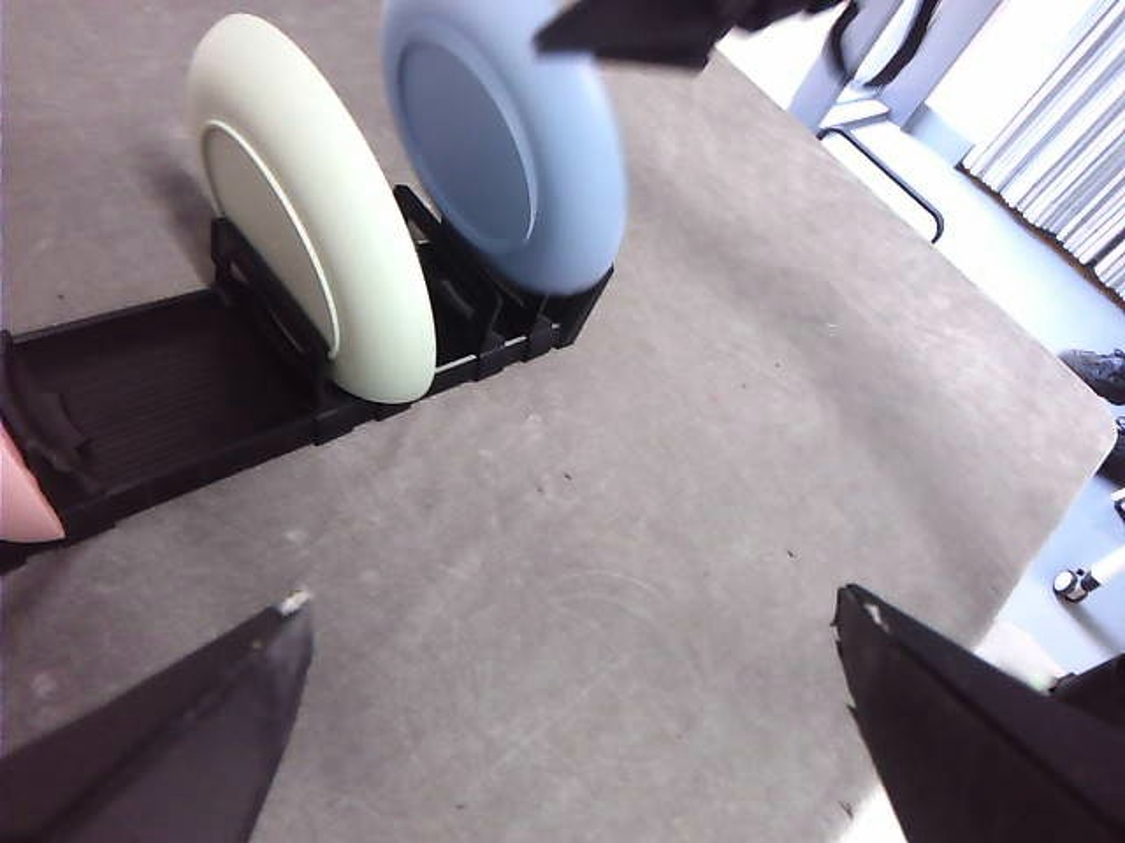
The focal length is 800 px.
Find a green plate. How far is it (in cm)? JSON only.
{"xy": [315, 209], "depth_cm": 32.7}
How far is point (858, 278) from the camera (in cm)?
81.0
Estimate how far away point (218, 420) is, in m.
0.436
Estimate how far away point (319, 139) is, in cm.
31.7
